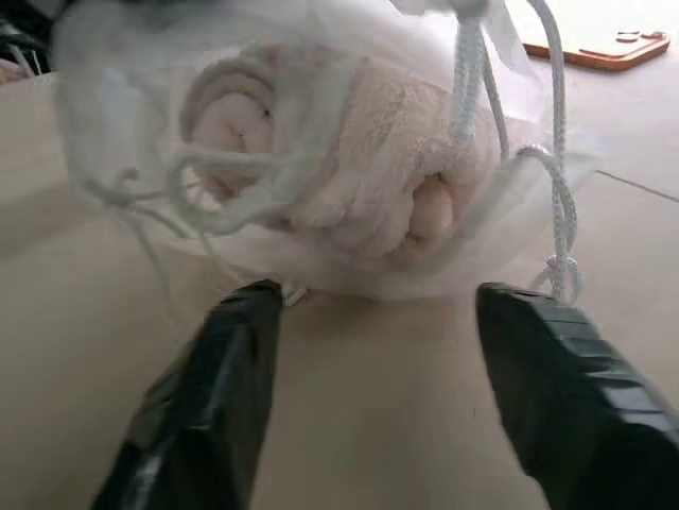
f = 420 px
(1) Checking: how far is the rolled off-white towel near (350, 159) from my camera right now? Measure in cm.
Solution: 10.2 cm
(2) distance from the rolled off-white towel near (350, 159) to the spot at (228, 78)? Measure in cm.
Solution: 4.1 cm
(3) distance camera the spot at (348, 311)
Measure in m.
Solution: 0.152 m
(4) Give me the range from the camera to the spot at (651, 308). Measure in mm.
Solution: 146 mm
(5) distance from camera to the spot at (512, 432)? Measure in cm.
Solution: 7.8 cm
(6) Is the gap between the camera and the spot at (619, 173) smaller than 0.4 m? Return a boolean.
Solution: true
